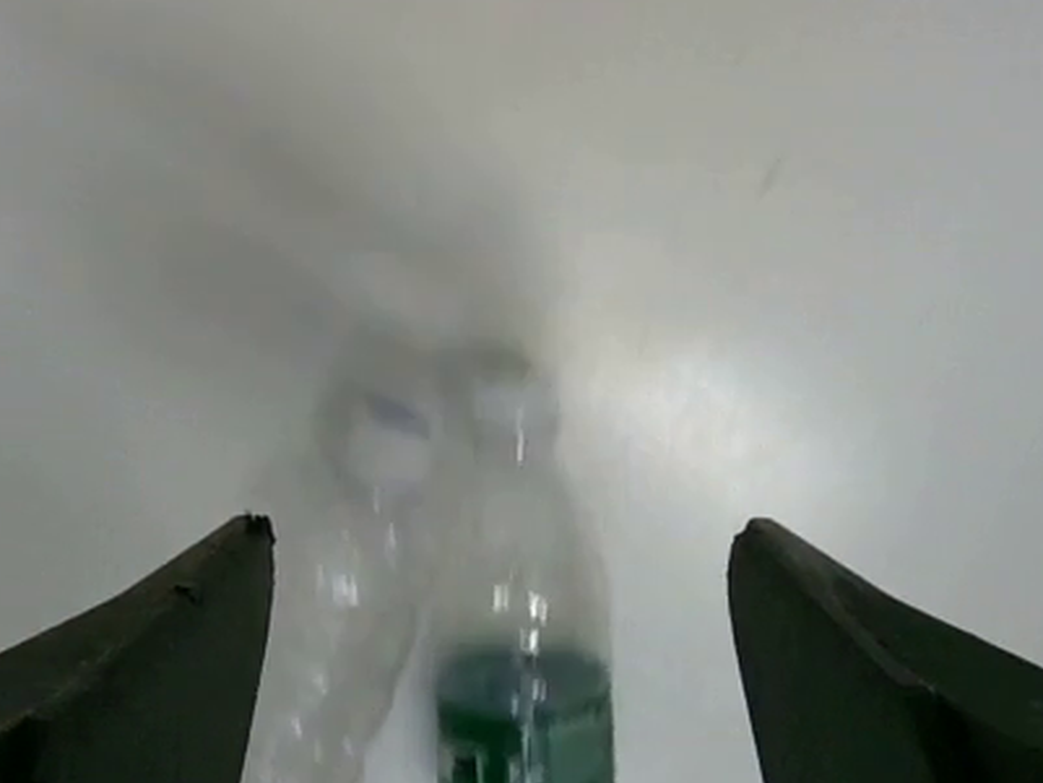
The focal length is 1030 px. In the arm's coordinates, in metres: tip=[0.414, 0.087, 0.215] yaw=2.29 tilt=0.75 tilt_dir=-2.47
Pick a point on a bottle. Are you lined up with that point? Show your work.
Bottle: at (518, 617)
Spot straight below the gripper: (480, 384)
Gap right in the image ≈ 0.013 m
Gap up in the image ≈ -0.088 m
Image right, in the arm's axes = (cos(yaw), sin(yaw)) = (cos(2.29), sin(2.29)) = (-0.659, 0.752)
Image up, in the arm's axes = (-sin(yaw), cos(yaw)) = (-0.752, -0.659)
Move = gap right × image right + gap up × image up = 0.013 × (-0.659, 0.752) + (-0.088) × (-0.752, -0.659) = (0.058, 0.068) m
Target = tip + move = (0.414, 0.087) + (0.058, 0.068) = (0.472, 0.155) m
Distance to move = √(0.058² + 0.068²) = 0.089 m
Lined up (within 0.02 m)? 0.089 ≥ 0.02, so no
